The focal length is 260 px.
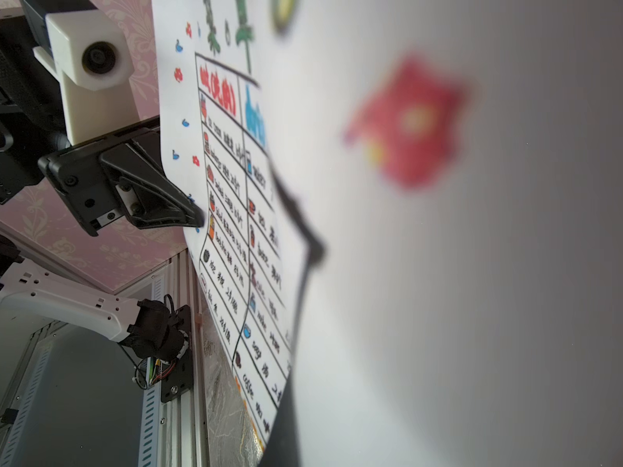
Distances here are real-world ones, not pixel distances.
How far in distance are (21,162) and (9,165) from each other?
0.01m

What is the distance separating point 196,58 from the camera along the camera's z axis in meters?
0.12

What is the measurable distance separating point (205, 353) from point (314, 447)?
0.60m

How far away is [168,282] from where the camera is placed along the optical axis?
2.474 ft

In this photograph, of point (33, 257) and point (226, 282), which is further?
point (33, 257)

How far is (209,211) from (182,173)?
3.7 centimetres

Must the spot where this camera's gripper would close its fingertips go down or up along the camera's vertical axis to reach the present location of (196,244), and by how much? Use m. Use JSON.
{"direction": "up", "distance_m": 0.041}

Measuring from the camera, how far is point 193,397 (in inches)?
20.61

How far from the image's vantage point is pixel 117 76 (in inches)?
6.53

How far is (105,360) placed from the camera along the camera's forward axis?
655 mm

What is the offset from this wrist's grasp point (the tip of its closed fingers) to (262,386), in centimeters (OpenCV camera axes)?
(-2.2, 2.4, 3.9)

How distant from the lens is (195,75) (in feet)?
0.43

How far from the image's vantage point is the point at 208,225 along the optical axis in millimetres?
173

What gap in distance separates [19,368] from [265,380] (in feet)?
3.53

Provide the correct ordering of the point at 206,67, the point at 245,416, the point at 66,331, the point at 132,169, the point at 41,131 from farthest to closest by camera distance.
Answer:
the point at 66,331 > the point at 245,416 > the point at 41,131 > the point at 132,169 > the point at 206,67

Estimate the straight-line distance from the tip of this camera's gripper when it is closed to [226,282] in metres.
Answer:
0.09

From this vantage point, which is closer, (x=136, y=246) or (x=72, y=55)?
(x=72, y=55)

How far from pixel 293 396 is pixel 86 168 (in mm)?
206

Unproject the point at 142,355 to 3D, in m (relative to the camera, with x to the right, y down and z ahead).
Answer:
(-0.338, 0.226, 0.511)

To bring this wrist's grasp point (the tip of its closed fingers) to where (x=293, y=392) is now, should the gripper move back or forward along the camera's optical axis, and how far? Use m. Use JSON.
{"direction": "back", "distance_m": 0.018}

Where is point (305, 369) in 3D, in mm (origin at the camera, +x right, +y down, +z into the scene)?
(-2, 39, 81)

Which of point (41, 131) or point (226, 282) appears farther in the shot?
point (41, 131)

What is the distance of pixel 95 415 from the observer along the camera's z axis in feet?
1.87

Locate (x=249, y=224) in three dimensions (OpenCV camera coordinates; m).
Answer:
(-0.029, -0.004, 0.120)

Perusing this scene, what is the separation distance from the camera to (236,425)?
0.47m

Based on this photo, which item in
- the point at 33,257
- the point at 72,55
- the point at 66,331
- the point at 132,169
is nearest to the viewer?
the point at 72,55

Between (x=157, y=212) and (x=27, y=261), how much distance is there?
1.211ft
